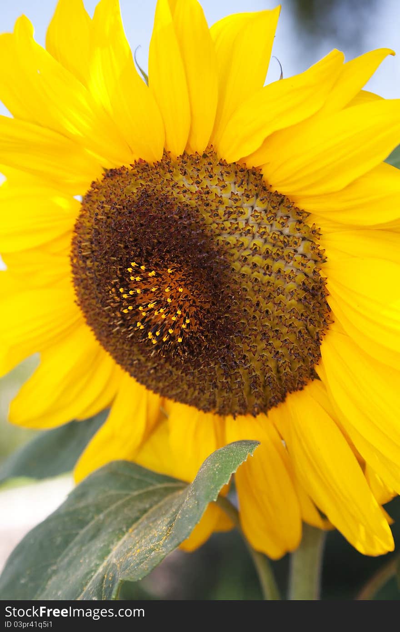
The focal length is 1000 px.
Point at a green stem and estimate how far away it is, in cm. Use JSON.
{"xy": [254, 555], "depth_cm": 43.0}
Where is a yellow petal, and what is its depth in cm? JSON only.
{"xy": [333, 478], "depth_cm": 37.4}
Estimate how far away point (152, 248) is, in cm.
36.5
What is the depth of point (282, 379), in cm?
37.7
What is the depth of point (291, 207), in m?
0.354
